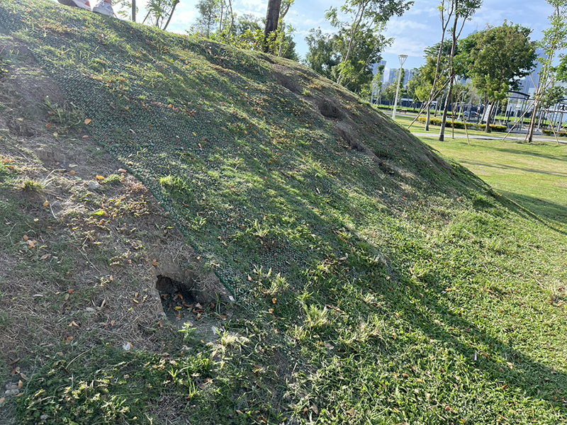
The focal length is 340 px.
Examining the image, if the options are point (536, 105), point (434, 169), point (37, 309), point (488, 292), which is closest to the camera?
point (37, 309)

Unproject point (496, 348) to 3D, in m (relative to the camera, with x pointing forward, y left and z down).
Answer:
(3.48, -2.16, 1.38)

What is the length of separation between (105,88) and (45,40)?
135 centimetres

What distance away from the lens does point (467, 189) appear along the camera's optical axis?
308 inches

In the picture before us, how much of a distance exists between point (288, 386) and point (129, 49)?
6.03 m

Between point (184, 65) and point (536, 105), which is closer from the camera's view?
point (184, 65)

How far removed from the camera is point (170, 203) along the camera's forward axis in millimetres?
3559

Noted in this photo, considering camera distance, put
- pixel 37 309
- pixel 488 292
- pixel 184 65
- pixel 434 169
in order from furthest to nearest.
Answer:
pixel 434 169 > pixel 184 65 > pixel 488 292 > pixel 37 309

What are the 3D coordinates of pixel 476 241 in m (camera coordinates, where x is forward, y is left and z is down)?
(5.59, -3.14, 0.48)

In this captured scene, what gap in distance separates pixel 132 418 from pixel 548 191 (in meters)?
13.7

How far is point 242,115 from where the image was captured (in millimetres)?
6016

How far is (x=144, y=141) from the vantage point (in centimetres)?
429

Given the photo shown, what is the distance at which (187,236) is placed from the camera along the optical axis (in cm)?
334

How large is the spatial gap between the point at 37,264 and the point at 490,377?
12.8ft

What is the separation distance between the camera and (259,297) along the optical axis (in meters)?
3.12

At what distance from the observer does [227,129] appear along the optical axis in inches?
214

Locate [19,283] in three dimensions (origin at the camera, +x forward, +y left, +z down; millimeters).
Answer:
(2375, 1828, 493)

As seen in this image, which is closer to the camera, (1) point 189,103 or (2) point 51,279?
(2) point 51,279

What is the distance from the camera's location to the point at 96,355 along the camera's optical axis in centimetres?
224

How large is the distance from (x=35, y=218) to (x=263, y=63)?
705 cm

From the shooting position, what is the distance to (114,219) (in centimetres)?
310

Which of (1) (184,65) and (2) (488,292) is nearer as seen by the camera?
(2) (488,292)

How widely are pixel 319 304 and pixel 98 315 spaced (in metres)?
1.87
